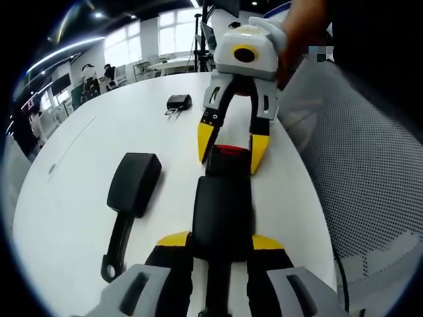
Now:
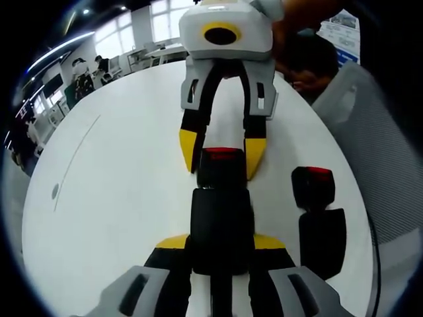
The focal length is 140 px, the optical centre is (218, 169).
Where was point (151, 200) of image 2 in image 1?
[109, 168]
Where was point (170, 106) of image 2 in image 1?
[145, 110]
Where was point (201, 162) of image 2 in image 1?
moved
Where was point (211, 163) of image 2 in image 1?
moved
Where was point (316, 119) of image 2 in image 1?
hidden
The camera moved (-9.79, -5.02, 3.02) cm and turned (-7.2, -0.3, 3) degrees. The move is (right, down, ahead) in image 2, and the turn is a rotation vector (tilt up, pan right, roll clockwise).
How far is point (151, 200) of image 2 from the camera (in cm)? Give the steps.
In image 1: (109, 168)
Lens distortion: too large to triangulate
Estimated depth ≈ 14.6 cm
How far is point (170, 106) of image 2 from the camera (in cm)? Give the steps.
In image 1: (145, 110)
Lens distortion: too large to triangulate
Estimated depth ≈ 25.3 cm
